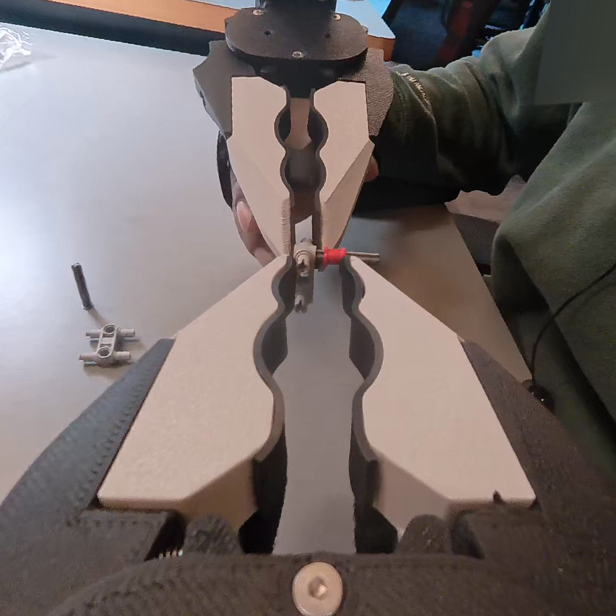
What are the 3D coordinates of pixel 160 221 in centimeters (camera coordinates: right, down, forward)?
(-11.1, -6.6, 32.3)

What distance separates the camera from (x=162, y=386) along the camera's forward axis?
0.09 meters

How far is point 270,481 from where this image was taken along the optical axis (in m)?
0.07

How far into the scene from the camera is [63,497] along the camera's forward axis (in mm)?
66

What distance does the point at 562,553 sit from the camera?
5.7 centimetres

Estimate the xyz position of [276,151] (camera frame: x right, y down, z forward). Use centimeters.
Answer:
(-1.3, -6.6, 17.5)

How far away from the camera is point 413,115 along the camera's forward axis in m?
0.35

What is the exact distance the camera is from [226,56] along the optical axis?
206 millimetres

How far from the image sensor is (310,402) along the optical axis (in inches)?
9.08

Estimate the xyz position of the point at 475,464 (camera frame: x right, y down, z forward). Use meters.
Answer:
(0.027, 0.025, 0.069)

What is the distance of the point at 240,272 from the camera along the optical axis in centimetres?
29.7

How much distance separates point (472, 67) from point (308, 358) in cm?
31.4

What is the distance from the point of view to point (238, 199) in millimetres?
203

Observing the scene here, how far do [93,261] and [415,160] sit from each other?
0.885 feet
